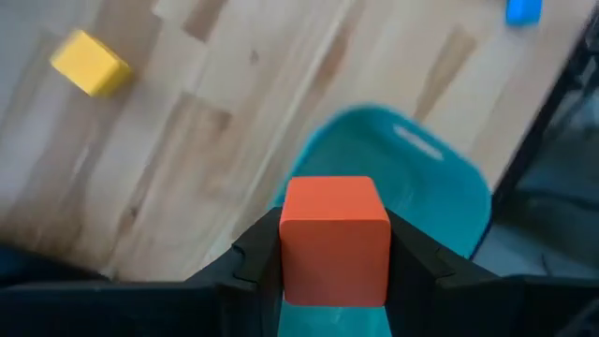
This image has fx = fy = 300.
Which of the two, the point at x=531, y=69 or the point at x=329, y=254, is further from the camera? the point at x=531, y=69
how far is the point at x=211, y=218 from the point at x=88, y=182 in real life approximately 103mm
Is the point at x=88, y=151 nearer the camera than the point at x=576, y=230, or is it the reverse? the point at x=88, y=151
